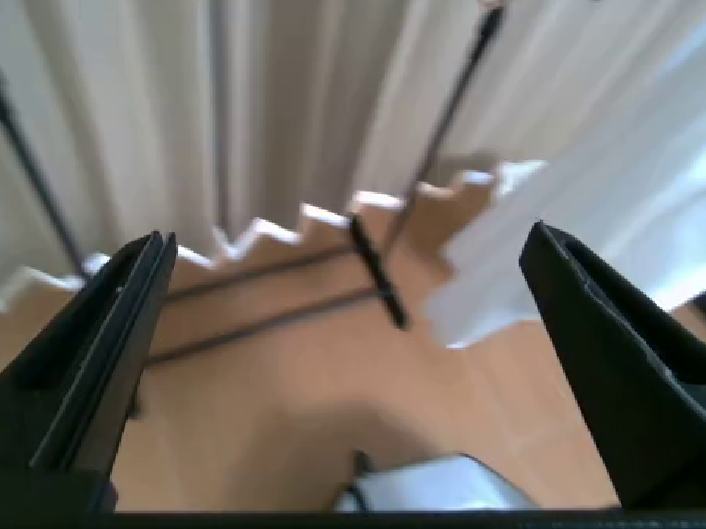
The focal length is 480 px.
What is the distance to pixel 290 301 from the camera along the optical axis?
1359 mm

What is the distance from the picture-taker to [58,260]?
1.164 meters

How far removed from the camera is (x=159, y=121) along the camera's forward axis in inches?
37.38

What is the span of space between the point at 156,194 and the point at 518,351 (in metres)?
1.079

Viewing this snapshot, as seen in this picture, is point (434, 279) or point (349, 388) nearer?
point (349, 388)

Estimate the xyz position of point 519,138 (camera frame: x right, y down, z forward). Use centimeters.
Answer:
(53.8, -40.9, 161.3)

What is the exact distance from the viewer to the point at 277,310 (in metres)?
1.336

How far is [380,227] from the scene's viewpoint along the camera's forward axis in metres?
1.565

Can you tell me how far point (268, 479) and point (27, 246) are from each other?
31.74 inches

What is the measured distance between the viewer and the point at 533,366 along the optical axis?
141.3 centimetres

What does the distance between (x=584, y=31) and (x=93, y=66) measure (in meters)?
1.161

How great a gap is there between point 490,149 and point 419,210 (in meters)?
0.294

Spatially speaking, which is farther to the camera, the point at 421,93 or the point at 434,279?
the point at 434,279

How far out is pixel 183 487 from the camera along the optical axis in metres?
1.063

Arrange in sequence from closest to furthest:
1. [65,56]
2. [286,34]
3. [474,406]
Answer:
1. [65,56]
2. [286,34]
3. [474,406]

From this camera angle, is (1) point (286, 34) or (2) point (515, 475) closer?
(1) point (286, 34)

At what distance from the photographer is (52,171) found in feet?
3.039

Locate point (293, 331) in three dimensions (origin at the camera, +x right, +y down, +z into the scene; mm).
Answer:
(-165, 184, 1315)

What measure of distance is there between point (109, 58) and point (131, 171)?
0.901ft

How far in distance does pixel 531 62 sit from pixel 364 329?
82.9 centimetres

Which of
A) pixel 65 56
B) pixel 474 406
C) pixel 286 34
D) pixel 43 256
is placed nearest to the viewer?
pixel 65 56

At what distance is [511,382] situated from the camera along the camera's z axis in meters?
1.373

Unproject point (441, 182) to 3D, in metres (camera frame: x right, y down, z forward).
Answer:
(0.293, -0.272, 1.639)
